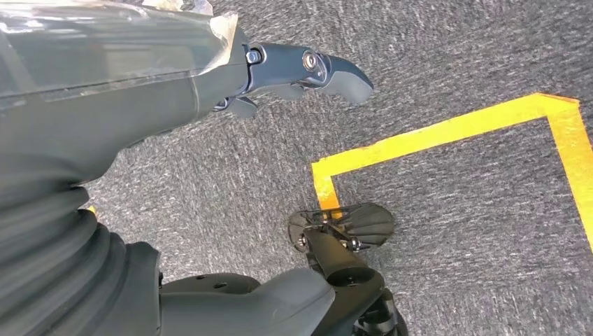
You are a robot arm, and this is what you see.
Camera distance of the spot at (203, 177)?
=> That's 628 millimetres.
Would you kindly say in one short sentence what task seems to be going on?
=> No clear task is visible; the robot just seems to be standing or moving over the floor with its hand empty.
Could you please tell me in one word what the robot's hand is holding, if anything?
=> Nothing
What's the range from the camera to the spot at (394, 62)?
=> The camera is 477 millimetres from the spot at (394, 62).
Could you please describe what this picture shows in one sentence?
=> The picture looks down past a dark robot arm with a ribbed cover and a finger-like tip, showing a black robot leg and foot on grey speckled carpet beside an outline of yellow-orange tape.
